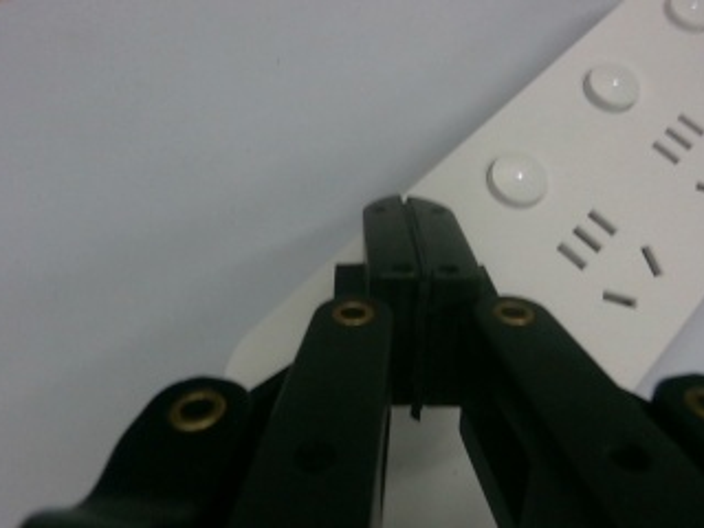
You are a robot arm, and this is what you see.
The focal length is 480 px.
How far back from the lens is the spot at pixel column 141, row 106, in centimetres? ~16.0 cm.
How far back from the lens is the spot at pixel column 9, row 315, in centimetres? ~13.5 cm.
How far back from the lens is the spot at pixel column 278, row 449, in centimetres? ~5.2 cm.
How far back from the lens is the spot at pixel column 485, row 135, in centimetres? ~12.2 cm.
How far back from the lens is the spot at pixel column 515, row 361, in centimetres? ~6.5 cm.
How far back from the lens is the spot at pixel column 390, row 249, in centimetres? ~8.8 cm.
